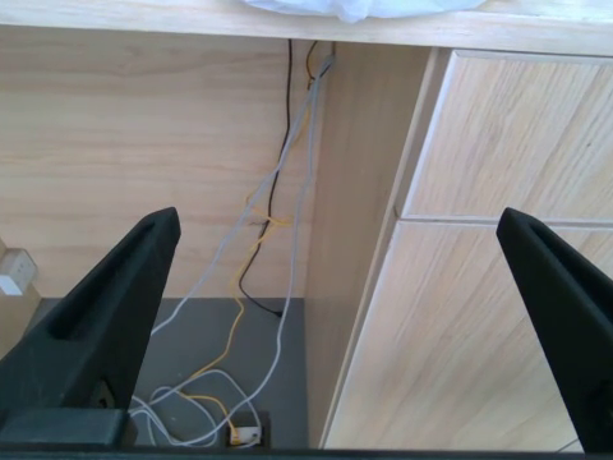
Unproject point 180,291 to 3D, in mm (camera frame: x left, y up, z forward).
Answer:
(338, -170, 1142)

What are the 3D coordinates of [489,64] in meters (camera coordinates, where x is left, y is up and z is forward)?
(-0.107, 0.096, 0.250)

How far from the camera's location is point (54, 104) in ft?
2.46

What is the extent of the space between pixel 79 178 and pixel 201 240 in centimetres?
28.4

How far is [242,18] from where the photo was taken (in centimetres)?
23.2

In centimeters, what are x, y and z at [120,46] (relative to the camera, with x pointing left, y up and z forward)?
(29.6, 29.1, 68.7)

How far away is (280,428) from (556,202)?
0.83 m

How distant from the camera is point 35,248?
3.323ft

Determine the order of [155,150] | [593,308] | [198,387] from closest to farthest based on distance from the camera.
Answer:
[593,308] → [155,150] → [198,387]

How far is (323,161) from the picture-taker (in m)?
0.75

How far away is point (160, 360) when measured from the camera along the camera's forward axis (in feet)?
3.42

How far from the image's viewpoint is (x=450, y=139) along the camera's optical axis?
292 millimetres

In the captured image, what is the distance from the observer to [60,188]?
0.88 m

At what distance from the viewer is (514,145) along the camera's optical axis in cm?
29.7

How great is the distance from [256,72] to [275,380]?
703 millimetres

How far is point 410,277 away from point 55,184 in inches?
31.27

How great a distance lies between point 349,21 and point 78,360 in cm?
19.3

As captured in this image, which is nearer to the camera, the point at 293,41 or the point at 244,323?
the point at 293,41

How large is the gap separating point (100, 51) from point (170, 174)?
0.828 ft

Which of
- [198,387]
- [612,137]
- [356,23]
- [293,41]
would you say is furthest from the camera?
[198,387]

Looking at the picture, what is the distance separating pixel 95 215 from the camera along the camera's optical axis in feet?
3.08

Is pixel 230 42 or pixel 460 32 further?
pixel 230 42

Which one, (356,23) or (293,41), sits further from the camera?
(293,41)
